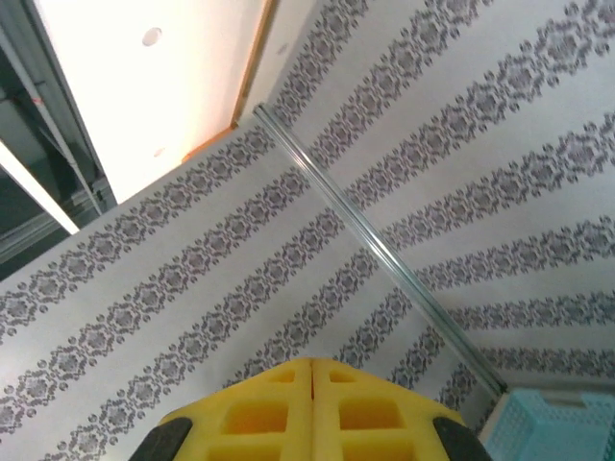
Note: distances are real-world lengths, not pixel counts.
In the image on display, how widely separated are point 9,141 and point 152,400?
3474mm

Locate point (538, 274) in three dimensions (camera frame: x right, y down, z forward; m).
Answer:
(0.425, 0.073, 0.690)

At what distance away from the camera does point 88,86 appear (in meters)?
2.125

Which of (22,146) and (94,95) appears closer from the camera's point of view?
(94,95)

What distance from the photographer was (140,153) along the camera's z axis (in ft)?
10.652

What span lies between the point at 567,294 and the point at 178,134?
3.358 meters

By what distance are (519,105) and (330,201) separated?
49.9 centimetres

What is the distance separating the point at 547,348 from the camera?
0.791m

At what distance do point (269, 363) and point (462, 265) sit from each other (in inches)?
18.48

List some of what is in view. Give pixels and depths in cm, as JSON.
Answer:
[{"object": "wallpapered wall", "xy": [432, 143], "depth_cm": 67.3}]

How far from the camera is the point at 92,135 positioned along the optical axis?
8.421 feet

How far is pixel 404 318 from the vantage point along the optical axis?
0.957 metres

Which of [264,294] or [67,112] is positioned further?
[67,112]

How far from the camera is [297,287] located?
880 mm

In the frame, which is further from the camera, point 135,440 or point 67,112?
point 67,112

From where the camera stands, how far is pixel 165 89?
8.749 feet

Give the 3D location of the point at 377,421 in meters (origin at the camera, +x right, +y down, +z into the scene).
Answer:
(0.013, 0.036, 0.073)

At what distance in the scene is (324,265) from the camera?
91.6 cm
